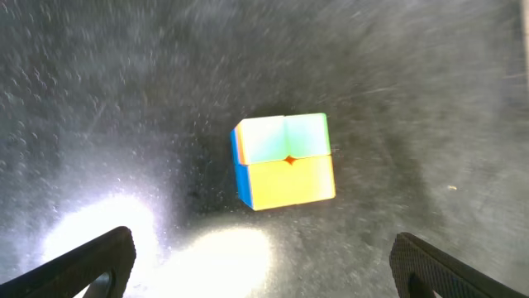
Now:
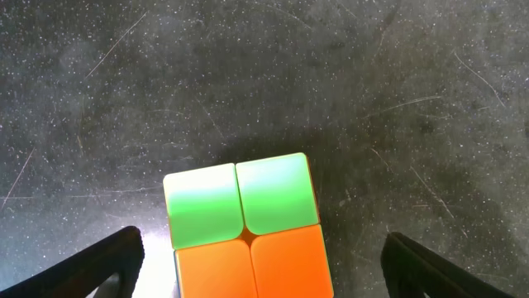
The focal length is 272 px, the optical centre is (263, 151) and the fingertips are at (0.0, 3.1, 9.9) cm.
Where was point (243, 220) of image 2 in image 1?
[288, 150]
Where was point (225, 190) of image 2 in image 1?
[278, 131]
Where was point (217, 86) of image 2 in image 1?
[250, 65]
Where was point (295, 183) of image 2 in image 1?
[318, 130]
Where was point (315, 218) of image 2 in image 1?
[328, 151]
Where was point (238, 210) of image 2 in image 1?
[285, 143]
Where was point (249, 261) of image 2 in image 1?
[291, 173]
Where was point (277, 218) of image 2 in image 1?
[307, 149]
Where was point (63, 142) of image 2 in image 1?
[131, 95]
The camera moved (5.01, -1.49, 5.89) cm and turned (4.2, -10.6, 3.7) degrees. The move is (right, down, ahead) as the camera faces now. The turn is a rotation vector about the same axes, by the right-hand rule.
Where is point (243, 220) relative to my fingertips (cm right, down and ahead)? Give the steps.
Match in image 1: (288, 150)
Lens distortion: small
Corrected for the turn = (288, 150) rotated by (-4.2, 10.6, -3.7) degrees = (341, 167)
Parallax in x = 341 - 243 = 98 px
Pixels from centre = 341 - 263 = 78 px
Depth = (focal length * move right - pixels from centre * move ahead) / parallax = (272 * 5.01 - 78 * 5.89) / 98 = (1362.72 - 459.42) / 98 = 903.3 / 98 = 9.2 cm
Right of the camera = (x - centre x) * depth / focal length = (243 - 263) * 9.2 / 272 = -0.7 cm
Down from the camera = (y - centre y) * depth / focal length = (220 - 151) * 9.2 / 272 = 2.3 cm
Offset = (right, down, depth) - fingertips = (-0.7, 2.3, 9.2) - (0.0, 3.1, 9.9) = (-0.7, -0.8, -0.7) cm
Is that point where the fingertips would close? yes
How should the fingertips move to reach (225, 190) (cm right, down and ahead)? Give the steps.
Match in image 1: (278, 131)
Lens distortion: small
Corrected for the turn = (278, 131) rotated by (-4.2, 10.6, -3.7) degrees = (329, 148)
Parallax in x = 329 - 225 = 104 px
Pixels from centre = 329 - 263 = 66 px
Depth = (focal length * move right - pixels from centre * move ahead) / parallax = (272 * 5.01 - 66 * 5.89) / 104 = (1362.72 - 388.74) / 104 = 973.98 / 104 = 9.4 cm
Right of the camera = (x - centre x) * depth / focal length = (225 - 263) * 9.4 / 272 = -1.3 cm
Down from the camera = (y - centre y) * depth / focal length = (190 - 151) * 9.4 / 272 = 1.3 cm
Offset = (right, down, depth) - fingertips = (-1.3, 1.3, 9.4) - (0.0, 3.1, 9.9) = (-1.3, -1.8, -0.5) cm
Is that point where the fingertips would close? maybe
